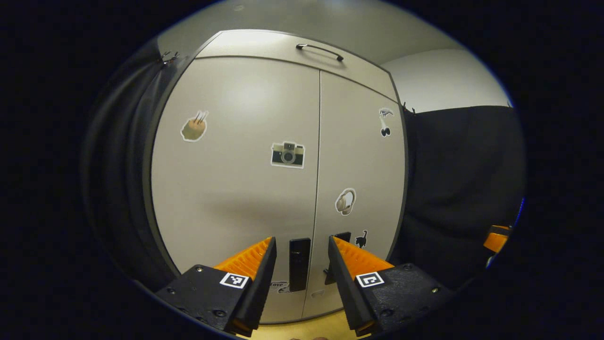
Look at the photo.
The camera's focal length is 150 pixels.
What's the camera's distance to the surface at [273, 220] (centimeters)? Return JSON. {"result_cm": 19.8}
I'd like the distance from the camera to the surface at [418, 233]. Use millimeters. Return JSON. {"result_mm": 702}
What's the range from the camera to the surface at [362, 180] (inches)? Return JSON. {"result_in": 10.3}
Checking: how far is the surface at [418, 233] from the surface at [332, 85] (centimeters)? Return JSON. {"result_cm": 105.9}
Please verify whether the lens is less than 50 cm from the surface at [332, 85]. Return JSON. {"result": true}
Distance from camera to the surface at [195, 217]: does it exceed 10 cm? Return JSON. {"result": true}
